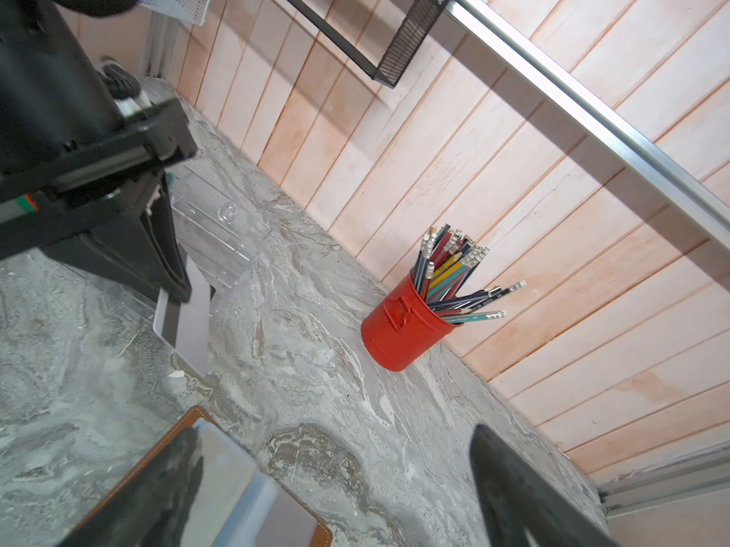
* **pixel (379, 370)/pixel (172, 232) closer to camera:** Pixel (172, 232).
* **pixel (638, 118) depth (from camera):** 44.2 centimetres.
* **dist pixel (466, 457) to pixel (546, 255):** 32.2 centimetres.
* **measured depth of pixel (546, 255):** 53.5 centimetres.
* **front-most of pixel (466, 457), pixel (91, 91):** Pixel (91, 91).
